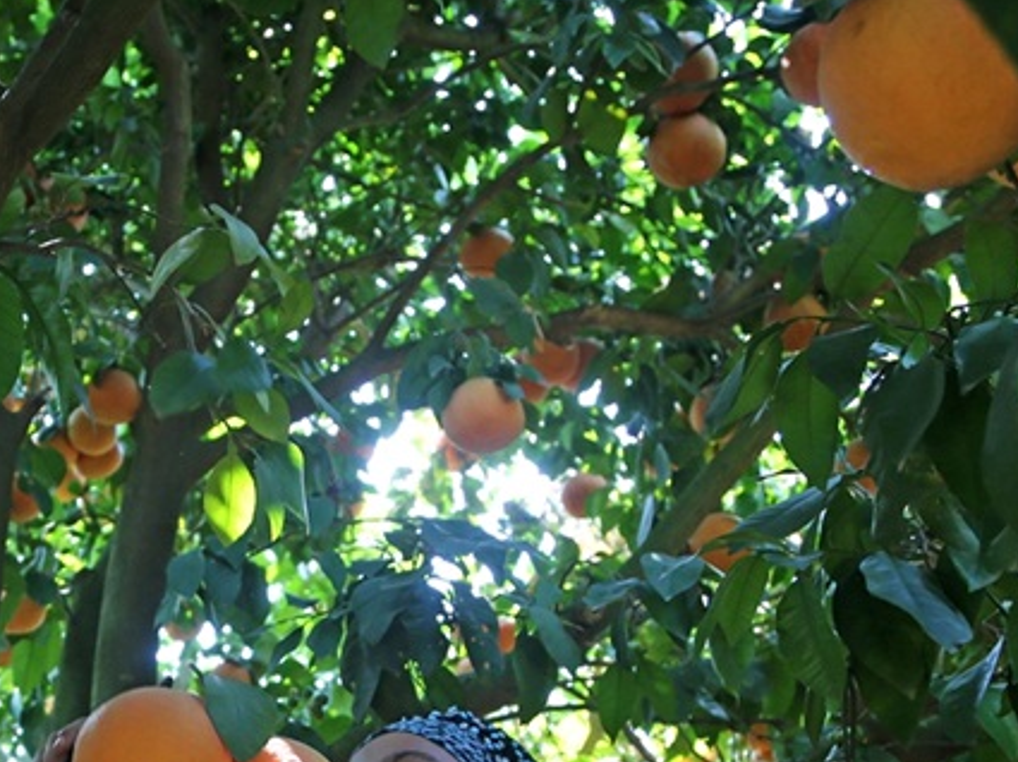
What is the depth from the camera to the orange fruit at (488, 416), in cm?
391.0
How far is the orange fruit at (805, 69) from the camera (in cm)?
232.8
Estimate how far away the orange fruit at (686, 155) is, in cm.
388.3
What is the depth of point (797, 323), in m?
3.90
